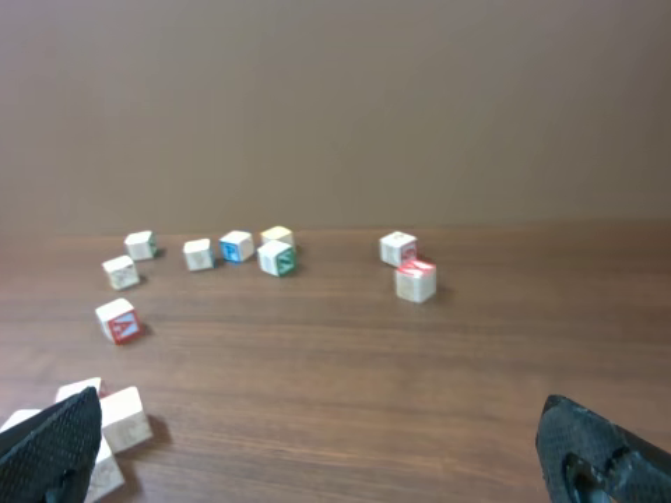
If this photo were mirrored left-to-right, would the horse cube at <238, 249> then appear to the left of the bird cube at <415, 273>? no
To swap the horse cube at <238, 249> and the bird cube at <415, 273>, which way should someone at the camera slide the bird cube at <415, 273>, right or left? left
